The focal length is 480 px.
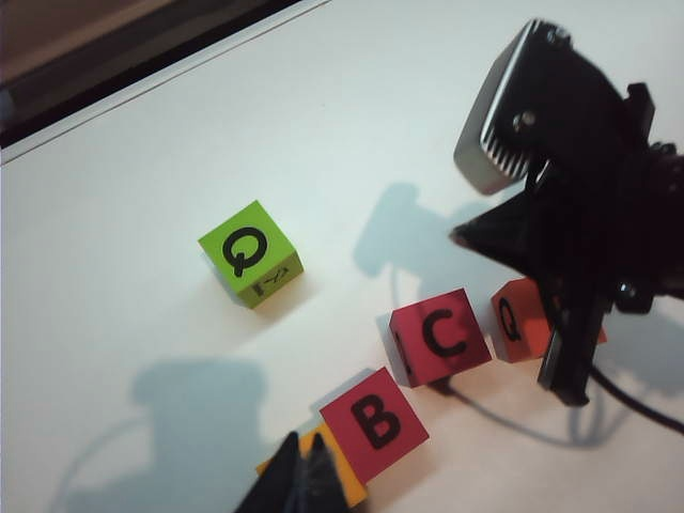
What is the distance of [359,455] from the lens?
0.977 feet

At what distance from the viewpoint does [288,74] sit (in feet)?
1.465

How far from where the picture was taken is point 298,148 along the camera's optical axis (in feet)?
1.388

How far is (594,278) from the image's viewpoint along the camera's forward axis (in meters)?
0.208

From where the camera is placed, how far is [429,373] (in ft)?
1.021

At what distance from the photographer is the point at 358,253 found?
0.391 meters

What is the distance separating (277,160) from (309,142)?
0.032 metres

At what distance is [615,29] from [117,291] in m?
0.495

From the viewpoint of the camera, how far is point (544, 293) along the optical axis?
228 mm

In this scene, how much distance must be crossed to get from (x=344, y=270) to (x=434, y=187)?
10.4cm

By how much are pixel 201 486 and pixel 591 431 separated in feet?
0.909

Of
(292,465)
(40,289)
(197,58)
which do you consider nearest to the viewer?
(292,465)

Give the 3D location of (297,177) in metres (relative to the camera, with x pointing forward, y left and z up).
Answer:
(0.414, 0.046, 0.068)

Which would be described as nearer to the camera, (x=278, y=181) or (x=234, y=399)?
(x=234, y=399)

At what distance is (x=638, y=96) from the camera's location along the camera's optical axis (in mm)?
248

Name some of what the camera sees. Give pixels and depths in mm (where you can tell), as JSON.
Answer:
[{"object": "yellow block", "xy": [340, 472]}, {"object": "orange block", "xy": [521, 317], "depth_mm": 320}]

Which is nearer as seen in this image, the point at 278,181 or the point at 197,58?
the point at 278,181

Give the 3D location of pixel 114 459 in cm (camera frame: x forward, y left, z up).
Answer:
(34.9, 16.9, -14.4)
